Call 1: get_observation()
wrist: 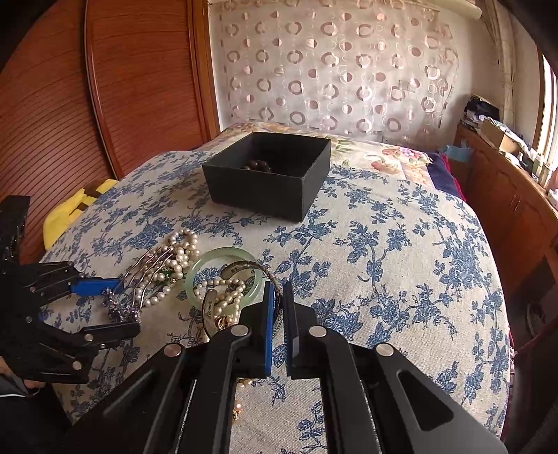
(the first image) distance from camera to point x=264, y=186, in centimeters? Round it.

22

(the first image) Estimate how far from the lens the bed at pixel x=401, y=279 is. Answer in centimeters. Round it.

18

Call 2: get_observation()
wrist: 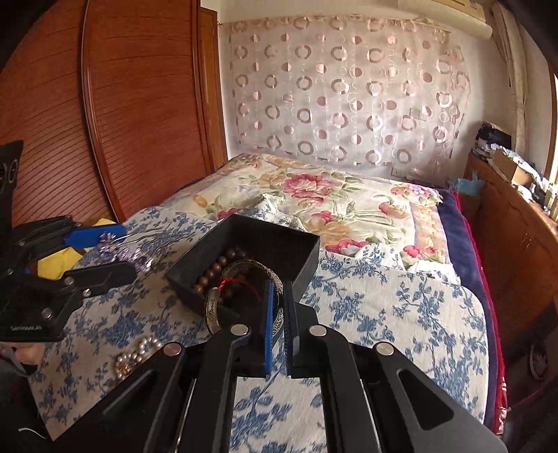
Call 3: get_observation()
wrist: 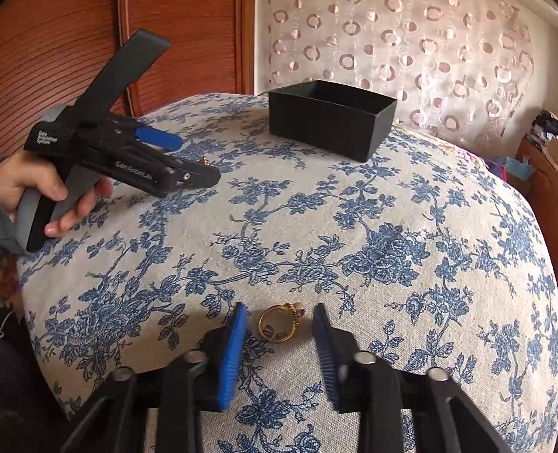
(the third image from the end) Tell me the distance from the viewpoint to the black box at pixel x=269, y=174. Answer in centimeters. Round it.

21

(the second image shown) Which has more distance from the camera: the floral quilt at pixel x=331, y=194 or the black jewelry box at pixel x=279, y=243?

floral quilt

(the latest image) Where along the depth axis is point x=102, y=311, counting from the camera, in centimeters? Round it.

12

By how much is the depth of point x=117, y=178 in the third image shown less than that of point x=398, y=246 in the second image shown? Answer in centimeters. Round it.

57

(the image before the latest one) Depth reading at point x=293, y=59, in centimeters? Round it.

145

